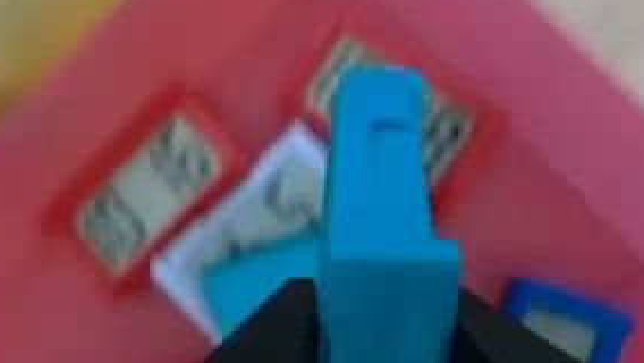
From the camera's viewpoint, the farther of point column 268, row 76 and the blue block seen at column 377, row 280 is point column 268, row 76.
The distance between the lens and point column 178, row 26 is 198 mm.
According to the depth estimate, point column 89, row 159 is 220 mm from the camera.
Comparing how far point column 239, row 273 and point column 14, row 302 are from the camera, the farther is point column 14, row 302.
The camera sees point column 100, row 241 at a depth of 222 mm.
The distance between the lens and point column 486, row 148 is 225 mm.
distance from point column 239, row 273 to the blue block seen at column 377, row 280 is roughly 122 mm
